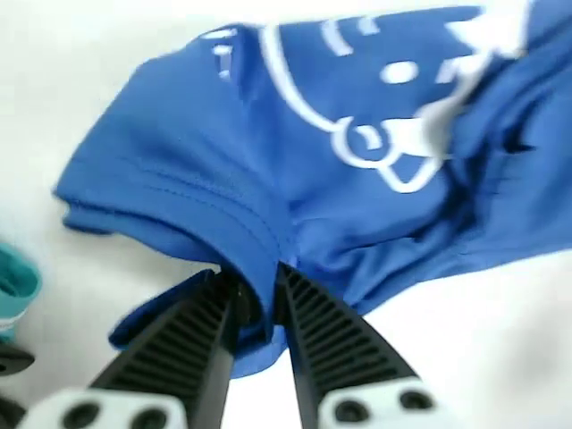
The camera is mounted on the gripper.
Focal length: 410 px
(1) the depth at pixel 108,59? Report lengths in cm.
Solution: Approx. 15.9 cm.
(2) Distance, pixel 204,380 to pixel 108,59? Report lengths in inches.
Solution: Approx. 5.2 in.
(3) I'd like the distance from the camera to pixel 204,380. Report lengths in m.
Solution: Approx. 0.083 m.
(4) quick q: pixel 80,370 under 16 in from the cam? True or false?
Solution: True.
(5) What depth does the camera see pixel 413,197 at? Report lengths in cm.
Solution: Approx. 17.0 cm.
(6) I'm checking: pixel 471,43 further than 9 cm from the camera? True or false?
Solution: True.
